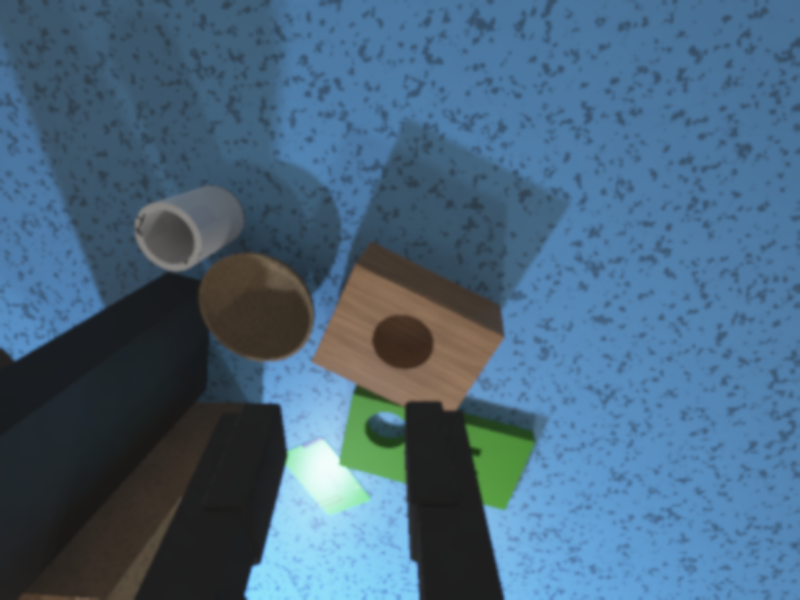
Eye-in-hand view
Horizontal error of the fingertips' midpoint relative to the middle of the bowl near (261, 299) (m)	0.15 meters
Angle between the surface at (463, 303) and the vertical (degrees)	0 deg
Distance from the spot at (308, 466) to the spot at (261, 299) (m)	0.18 meters
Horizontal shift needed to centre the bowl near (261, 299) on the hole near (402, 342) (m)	0.11 meters
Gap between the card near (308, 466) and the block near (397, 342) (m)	0.11 meters
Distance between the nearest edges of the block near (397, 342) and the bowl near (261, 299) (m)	0.01 meters
